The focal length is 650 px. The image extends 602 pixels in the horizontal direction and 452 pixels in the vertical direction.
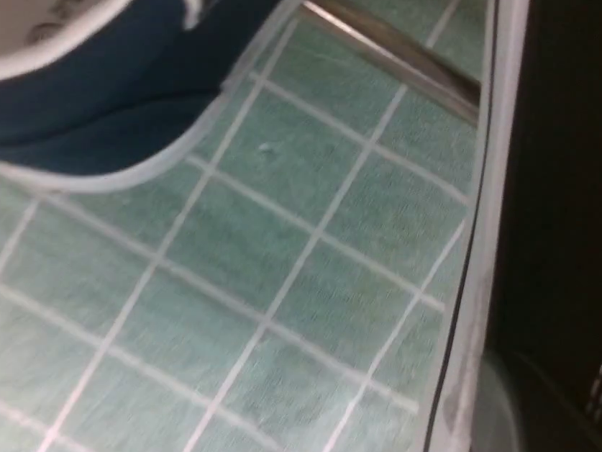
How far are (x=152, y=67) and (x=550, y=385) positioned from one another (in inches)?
3.31

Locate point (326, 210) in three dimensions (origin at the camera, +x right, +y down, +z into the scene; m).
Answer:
(0.009, -0.006, 0.241)

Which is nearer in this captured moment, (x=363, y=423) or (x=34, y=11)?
(x=34, y=11)

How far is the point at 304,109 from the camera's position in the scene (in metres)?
0.239

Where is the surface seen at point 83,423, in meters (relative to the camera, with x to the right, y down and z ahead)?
(-0.079, 0.072, 0.230)

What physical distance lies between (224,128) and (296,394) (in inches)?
3.97

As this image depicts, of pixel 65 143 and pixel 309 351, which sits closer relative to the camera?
pixel 65 143

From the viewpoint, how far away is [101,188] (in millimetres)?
144

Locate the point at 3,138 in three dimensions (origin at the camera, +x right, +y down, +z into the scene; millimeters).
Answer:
(-50, -15, 106)

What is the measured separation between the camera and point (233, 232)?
236 millimetres

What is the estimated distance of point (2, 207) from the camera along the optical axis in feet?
0.737

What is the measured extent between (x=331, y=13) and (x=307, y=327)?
0.114 m

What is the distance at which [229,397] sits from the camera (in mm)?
236

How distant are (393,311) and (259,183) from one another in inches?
2.71

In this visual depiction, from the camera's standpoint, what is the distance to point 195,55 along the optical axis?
124 mm

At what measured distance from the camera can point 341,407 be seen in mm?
242

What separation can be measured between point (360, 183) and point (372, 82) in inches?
1.46

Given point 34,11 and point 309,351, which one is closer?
point 34,11

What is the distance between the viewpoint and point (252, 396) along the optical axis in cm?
23.8

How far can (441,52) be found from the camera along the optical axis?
0.246 m

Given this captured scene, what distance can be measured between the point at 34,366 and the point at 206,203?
0.280 feet
